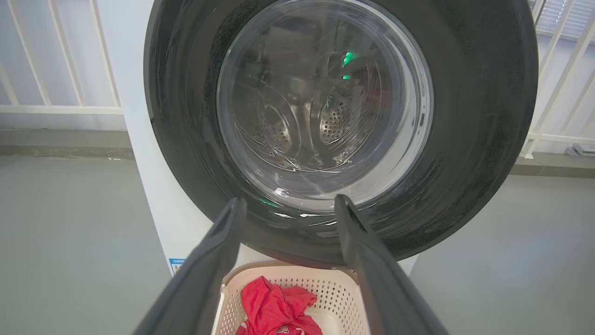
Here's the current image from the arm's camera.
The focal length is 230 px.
(1) For this image, determine the depth of the white railing at (69, 56). Give it in inches. Reply in plain English.
Solution: About 39.9 inches from the camera.
(2) Pick the farther one: the basket at (343, 298) or pixel (145, 174). Reply in plain English.
Solution: The basket at (343, 298) is more distant.
(3) Is pixel (487, 312) farther from the camera than pixel (101, 67), or is it the other way around? Reply in plain English.
Solution: That would be pixel (101, 67).
(4) From the camera's point of view, is pixel (86, 202) more than 50 inches away? True or false?
Solution: False.
(5) Of pixel (157, 188) and pixel (63, 182), which lies nearer to the camera? Reply in plain English.
Solution: The closer one is pixel (157, 188).
(6) From the basket at (343, 298), how far is the white railing at (69, 56) in inches? Reply in plain English.
Solution: Close to 58.0 inches.
